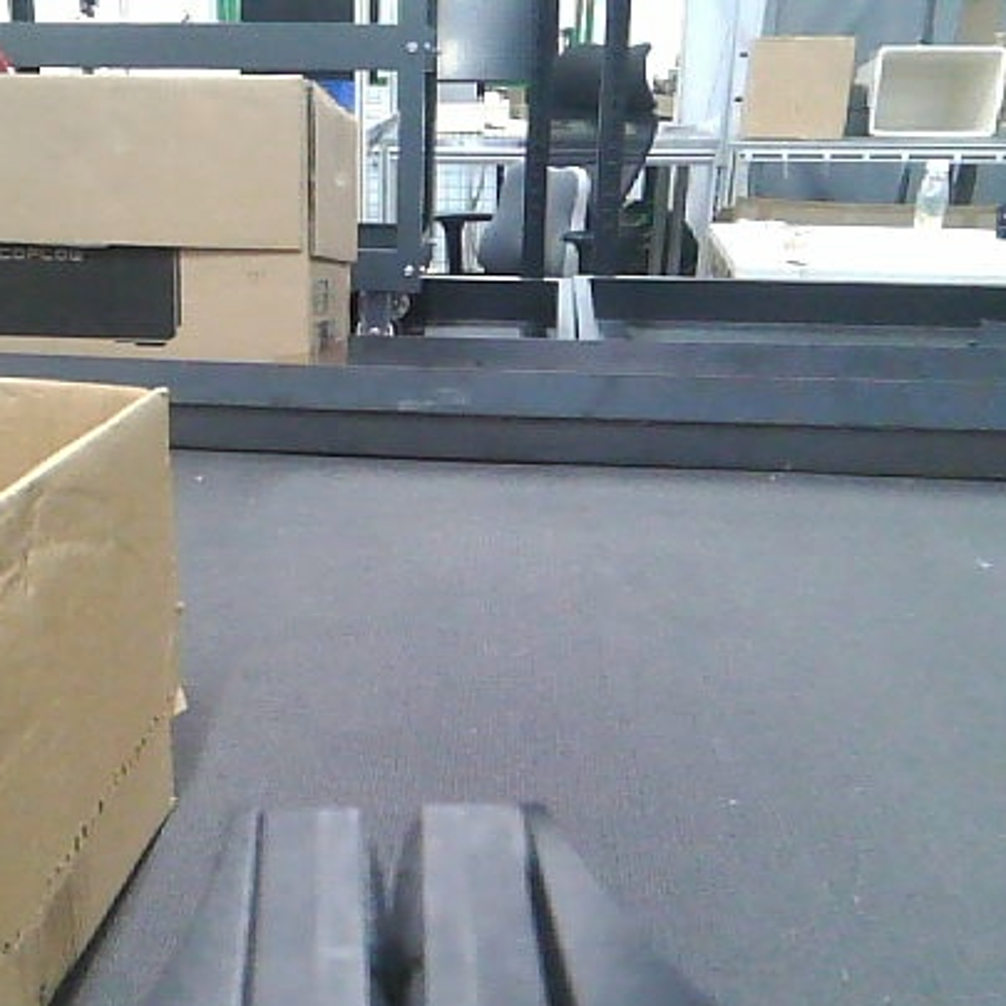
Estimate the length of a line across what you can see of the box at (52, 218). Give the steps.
Actual span ≈ 20.6 cm
Edge pixels: (51, 351), (55, 78)
Span in the image = √((55 - 51)² + (351 - 78)²) = 273 px
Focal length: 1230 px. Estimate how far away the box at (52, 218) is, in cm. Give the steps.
Distance = focal length × actual span / span in the image = 1230 × 20.6 / 273 = 92.8 cm
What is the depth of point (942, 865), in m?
0.506
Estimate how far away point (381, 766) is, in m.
0.578
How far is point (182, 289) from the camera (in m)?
0.957
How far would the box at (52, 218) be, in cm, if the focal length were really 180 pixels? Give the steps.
Distance = focal length × actual span / span in the image = 180 × 20.6 / 273 = 13.6 cm
